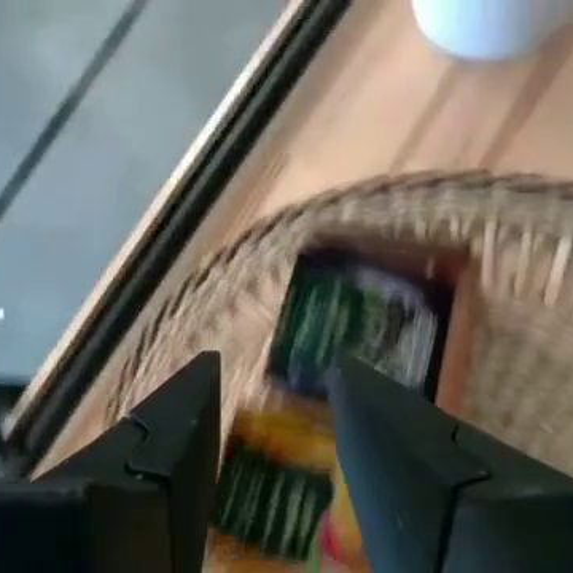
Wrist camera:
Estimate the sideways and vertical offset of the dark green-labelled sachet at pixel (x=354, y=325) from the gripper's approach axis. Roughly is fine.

right by 41 millimetres, down by 36 millimetres

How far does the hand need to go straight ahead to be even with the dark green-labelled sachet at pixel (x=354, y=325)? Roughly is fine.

111 millimetres

